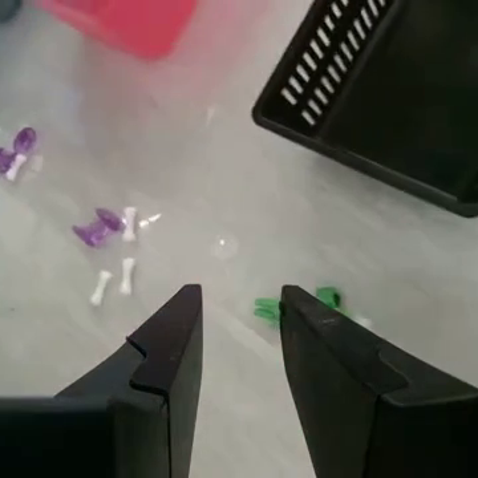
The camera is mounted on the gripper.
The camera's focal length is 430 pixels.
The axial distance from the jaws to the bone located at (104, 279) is 7.0 in.
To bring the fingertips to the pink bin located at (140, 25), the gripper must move 2.2 in to the left, 3.4 in up and 8.4 in forward.
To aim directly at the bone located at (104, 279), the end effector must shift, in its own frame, down.
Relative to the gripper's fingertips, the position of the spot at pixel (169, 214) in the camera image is higher.
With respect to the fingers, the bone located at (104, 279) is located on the left.
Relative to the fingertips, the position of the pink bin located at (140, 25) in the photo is higher.
